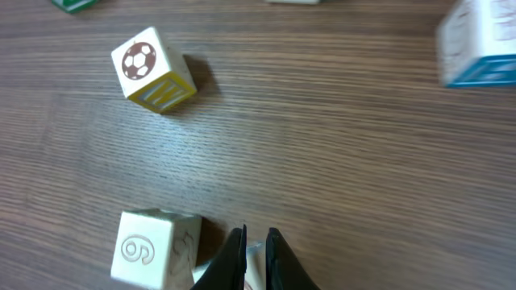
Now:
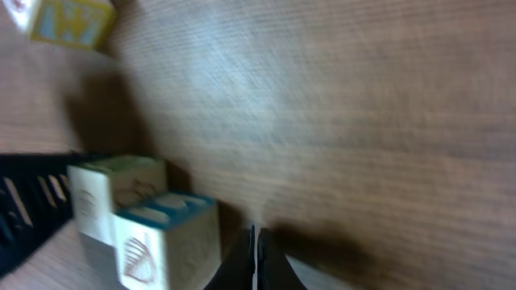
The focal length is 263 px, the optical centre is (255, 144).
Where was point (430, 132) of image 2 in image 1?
[431, 232]
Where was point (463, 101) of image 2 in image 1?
[449, 217]
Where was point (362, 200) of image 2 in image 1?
[387, 273]
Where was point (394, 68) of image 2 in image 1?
[412, 191]
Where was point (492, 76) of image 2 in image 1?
[462, 206]
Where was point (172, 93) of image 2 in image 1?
[237, 169]
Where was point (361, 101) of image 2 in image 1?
[391, 206]
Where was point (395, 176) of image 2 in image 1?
[409, 258]
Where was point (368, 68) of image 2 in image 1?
[396, 187]
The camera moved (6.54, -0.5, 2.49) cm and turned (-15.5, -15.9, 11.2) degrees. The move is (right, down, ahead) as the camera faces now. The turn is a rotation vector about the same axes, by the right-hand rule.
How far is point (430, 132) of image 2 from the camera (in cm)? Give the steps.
Same point in image 1: (431, 232)
Lens distortion: small
Corrected for the turn = (431, 232) rotated by (15.5, 15.9, -11.2) degrees = (564, 120)
Shift in x = 564 - 430 = 134 px
Pixels from centre = 564 - 255 = 309 px
Depth = (focal length * move right - pixels from centre * move ahead) / shift = (263 * 6.54 - 309 * 2.49) / 134 = (1720.02 - 769.41) / 134 = 950.61 / 134 = 7.1 cm
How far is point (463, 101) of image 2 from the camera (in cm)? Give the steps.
Same point in image 1: (449, 217)
Lens distortion: small
Corrected for the turn = (449, 217) rotated by (15.5, 15.9, -11.2) degrees = (595, 97)
Shift in x = 595 - 463 = 132 px
Pixels from centre = 595 - 255 = 340 px
Depth = (focal length * move right - pixels from centre * move ahead) / shift = (263 * 6.54 - 340 * 2.49) / 132 = (1720.02 - 846.6) / 132 = 873.42 / 132 = 6.6 cm
